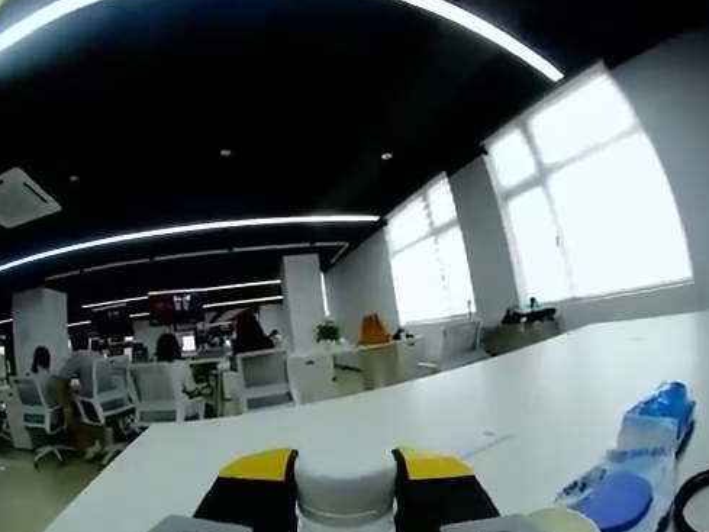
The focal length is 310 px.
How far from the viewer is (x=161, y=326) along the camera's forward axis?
291.5 cm

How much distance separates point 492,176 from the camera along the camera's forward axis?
3.009m

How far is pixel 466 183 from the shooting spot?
133.94 inches

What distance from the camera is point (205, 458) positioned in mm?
469

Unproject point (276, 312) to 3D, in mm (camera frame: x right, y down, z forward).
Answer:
(-1444, 836, 5493)

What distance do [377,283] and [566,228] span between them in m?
3.812

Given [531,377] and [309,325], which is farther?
[309,325]

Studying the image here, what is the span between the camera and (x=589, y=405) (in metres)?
0.417

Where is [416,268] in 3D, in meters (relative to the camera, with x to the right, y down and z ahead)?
(0.937, 0.035, 4.584)

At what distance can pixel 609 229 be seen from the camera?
70.31 inches

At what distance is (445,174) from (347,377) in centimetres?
317.8

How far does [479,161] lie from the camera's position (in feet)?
10.325

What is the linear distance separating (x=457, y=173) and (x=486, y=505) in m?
3.883

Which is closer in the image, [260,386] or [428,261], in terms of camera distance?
[260,386]

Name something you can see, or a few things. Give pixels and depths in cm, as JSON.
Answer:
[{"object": "bottle", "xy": [345, 479], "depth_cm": 7.5}]

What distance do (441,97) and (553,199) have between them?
1356mm

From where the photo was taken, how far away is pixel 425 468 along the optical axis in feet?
0.264
